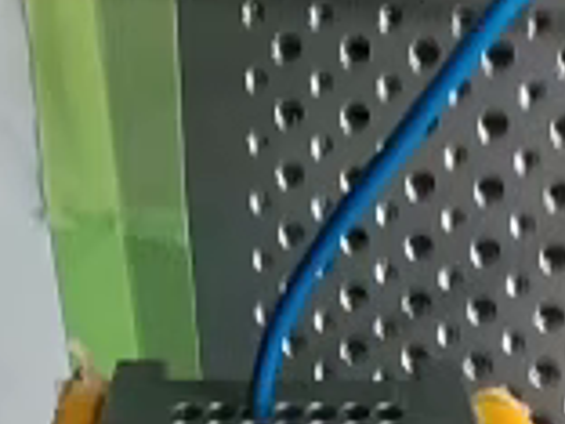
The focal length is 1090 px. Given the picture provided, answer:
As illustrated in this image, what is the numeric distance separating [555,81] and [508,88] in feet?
0.042

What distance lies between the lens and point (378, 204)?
32.9 centimetres

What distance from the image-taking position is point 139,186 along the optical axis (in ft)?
1.146

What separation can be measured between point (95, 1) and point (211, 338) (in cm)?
11.6

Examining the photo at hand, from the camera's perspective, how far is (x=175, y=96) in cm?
33.4

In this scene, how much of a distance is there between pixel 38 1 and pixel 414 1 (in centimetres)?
11.5

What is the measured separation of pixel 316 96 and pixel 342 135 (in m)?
0.014

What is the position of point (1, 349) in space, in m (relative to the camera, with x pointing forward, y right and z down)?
(0.392, -0.102, 0.050)

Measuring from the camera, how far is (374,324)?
1.132 ft

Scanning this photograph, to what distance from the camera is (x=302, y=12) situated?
31.3cm

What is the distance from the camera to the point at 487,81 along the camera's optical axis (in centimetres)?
30.5

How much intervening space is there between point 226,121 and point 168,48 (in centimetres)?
2.7

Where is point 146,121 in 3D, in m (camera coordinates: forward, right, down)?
(0.340, -0.042, -0.028)

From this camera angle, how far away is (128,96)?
13.31 inches

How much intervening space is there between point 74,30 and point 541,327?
0.168 meters

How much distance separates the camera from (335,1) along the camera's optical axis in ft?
1.014

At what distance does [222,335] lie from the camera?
36.3 centimetres

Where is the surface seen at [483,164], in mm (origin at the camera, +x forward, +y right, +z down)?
(315, 58, -13)
